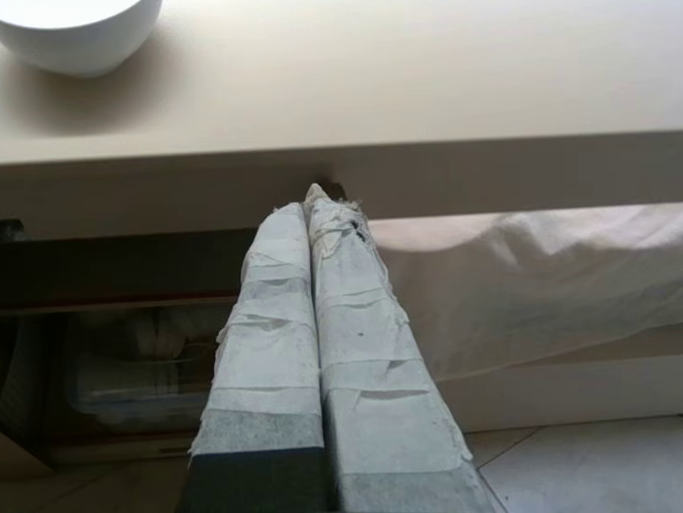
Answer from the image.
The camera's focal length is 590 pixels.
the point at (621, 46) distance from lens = 0.415 metres
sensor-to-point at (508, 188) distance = 0.412 metres
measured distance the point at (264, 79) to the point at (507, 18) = 0.178 metres
